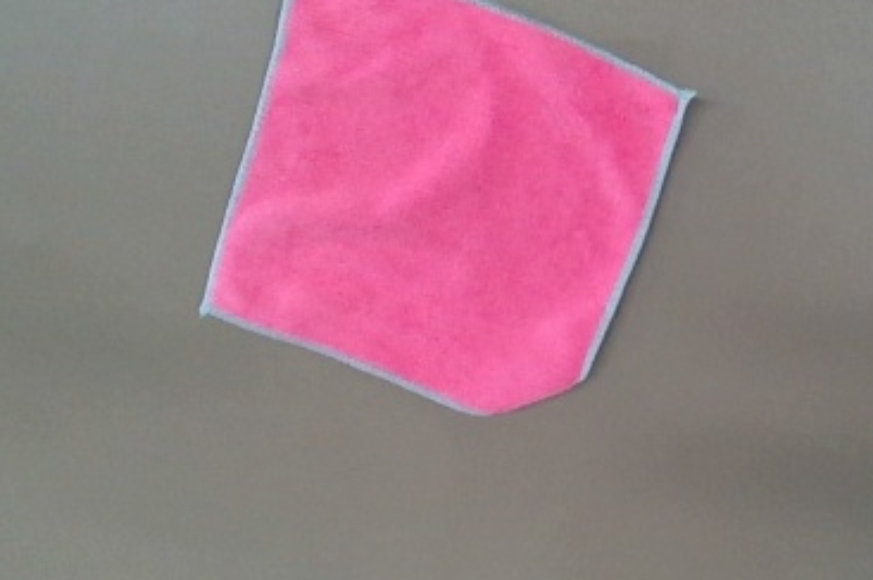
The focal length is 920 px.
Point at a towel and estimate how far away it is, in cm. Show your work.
Pixel: (453, 174)
Edge pixels: (253, 131), (634, 258)
Size in the image = sqrt((634 - 253)^2 + (258 - 131)^2) = 402 px
True size: about 23.9 cm
Depth = focal length * true size / size in the image = 920 * 23.9 / 402 = 54.7 cm
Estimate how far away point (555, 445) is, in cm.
58.9
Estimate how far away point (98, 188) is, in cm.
55.2
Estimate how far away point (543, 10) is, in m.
0.523
